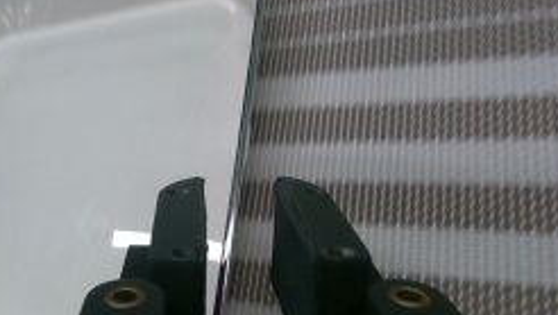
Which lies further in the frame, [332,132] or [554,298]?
[332,132]

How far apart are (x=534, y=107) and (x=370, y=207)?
1.72 inches

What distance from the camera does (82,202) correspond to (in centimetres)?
15.5

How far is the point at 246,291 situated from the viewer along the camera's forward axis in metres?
0.126

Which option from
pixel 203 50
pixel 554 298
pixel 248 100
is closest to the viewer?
pixel 554 298

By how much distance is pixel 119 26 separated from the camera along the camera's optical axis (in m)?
0.184

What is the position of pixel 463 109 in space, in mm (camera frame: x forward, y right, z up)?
(131, 45, 11)

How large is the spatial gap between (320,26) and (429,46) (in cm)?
3.2

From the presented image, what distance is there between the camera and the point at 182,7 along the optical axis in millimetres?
177

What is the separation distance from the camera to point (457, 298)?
11.4 cm

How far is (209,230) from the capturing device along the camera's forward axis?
0.134 metres

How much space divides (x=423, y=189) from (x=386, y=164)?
11 mm

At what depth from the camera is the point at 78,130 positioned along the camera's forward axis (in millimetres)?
168

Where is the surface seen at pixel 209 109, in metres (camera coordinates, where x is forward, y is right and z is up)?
(0.154, -0.022, 0.015)

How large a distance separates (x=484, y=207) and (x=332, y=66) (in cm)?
5.6

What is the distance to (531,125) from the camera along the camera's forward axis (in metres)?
0.125

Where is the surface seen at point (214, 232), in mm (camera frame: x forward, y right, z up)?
(133, -18, -20)

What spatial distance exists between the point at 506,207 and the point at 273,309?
0.058 m

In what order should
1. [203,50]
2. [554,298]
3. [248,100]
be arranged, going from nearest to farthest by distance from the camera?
[554,298] → [248,100] → [203,50]

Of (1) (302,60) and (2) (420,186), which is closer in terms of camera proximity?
(2) (420,186)

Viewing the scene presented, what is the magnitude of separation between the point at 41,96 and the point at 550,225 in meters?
0.168

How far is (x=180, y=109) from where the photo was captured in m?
0.158

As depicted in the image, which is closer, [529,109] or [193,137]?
[529,109]
